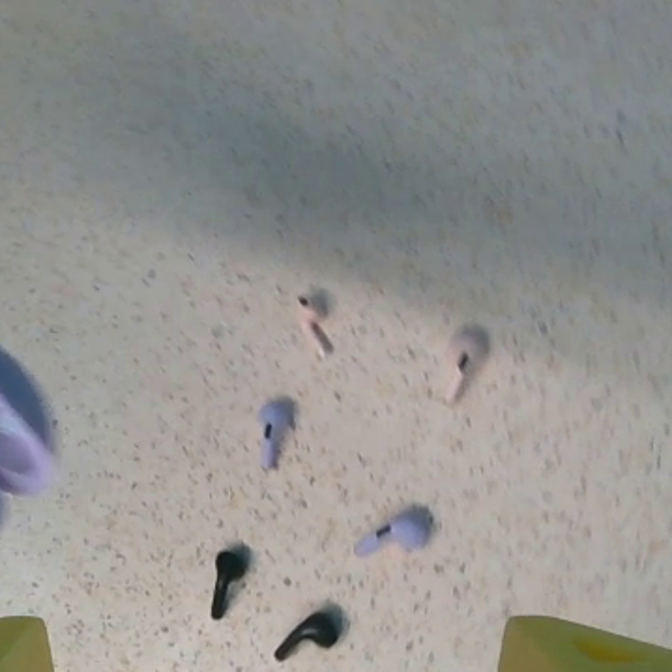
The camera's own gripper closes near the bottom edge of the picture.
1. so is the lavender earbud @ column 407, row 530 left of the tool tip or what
Nope.
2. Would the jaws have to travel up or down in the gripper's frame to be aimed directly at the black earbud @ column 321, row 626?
In gripper coordinates, the vertical direction toward the black earbud @ column 321, row 626 is down.
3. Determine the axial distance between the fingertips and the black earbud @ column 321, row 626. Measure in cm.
Something like 16.9 cm.
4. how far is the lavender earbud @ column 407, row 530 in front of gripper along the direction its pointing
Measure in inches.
Approximately 7.2 in.
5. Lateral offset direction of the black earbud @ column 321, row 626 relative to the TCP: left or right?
Looks like right.
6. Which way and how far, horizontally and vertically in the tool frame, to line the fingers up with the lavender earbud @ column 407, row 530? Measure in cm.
The gripper should go 5.9 cm right and 12.3 cm down.
